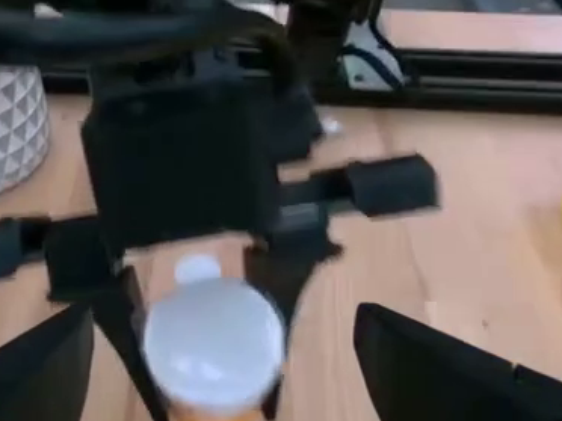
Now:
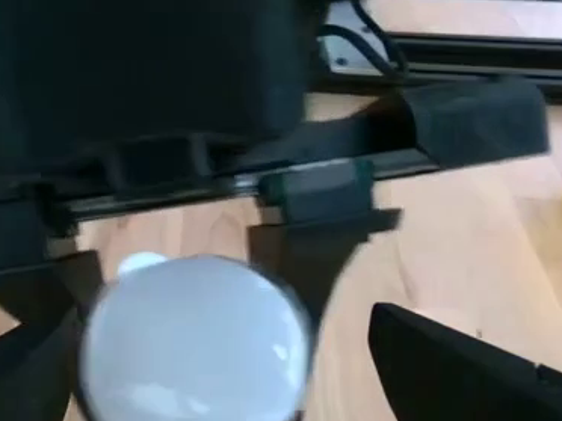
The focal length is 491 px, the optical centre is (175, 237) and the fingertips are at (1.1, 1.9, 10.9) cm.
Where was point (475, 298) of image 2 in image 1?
[480, 292]
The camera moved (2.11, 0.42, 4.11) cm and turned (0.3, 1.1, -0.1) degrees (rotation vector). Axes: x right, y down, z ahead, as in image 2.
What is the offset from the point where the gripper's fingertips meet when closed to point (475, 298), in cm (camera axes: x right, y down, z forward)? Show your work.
Match in image 1: (480, 292)
Lens distortion: small
Without the rotation = (480, 292) rotated by (-0.3, -1.1, 0.1) degrees = (467, 294)
Shift in x = 467 − 475 = -8 px, too small to triangulate
Depth by eye ≈ 29.5 cm
Right of the camera ≈ 18.2 cm
Down from the camera ≈ 3.7 cm
Offset = (right, down, depth) − fingertips = (18.2, 3.7, 29.5) − (1.1, 1.9, 10.9) = (17.1, 1.8, 18.6) cm
If I closed now, would that point be between the fingertips? no
